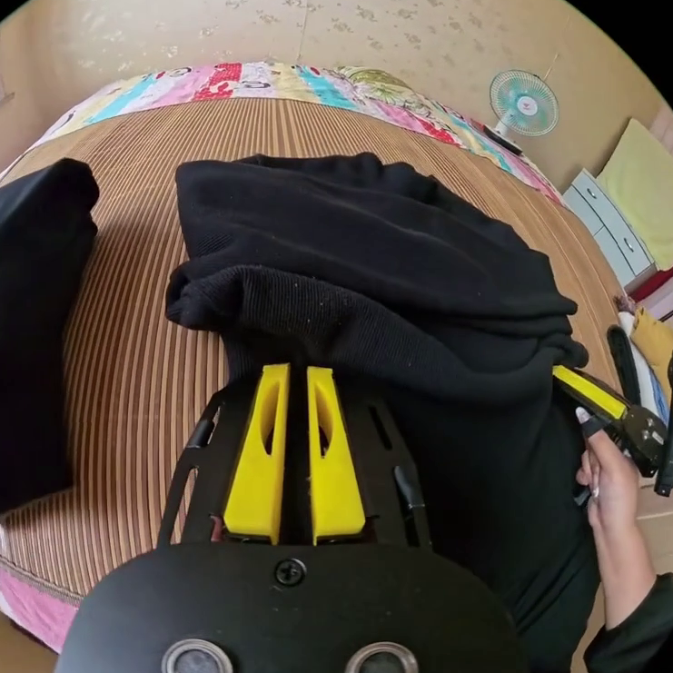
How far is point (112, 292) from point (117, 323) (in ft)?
0.118

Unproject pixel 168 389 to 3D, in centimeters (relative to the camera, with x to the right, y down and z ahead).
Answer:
(-10.9, 3.2, 14.1)

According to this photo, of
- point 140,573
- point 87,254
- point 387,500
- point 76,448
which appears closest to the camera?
point 140,573

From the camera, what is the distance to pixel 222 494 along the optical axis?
5.8 centimetres

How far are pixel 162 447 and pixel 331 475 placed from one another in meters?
0.120

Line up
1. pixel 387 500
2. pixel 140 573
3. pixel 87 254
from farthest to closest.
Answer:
1. pixel 87 254
2. pixel 387 500
3. pixel 140 573

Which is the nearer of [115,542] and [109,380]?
[115,542]

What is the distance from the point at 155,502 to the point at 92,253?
0.243 m

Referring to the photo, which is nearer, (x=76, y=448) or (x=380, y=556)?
(x=380, y=556)

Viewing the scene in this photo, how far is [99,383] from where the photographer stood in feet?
0.421

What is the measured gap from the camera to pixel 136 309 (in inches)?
6.32

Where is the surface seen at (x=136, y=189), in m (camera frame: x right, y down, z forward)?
(-0.235, -0.195, 0.229)

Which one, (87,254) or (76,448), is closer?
(76,448)

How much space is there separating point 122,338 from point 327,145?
0.409 m

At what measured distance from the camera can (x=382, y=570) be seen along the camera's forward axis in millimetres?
40

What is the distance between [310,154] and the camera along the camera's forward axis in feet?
1.091

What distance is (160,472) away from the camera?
11.5 centimetres

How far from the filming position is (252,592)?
3.3cm

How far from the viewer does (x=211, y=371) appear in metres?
0.154

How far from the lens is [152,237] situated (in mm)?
197

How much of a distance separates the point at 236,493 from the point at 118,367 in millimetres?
150

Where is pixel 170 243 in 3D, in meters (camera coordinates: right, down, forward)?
(-0.148, -0.090, 0.197)

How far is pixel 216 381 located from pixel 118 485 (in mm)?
97
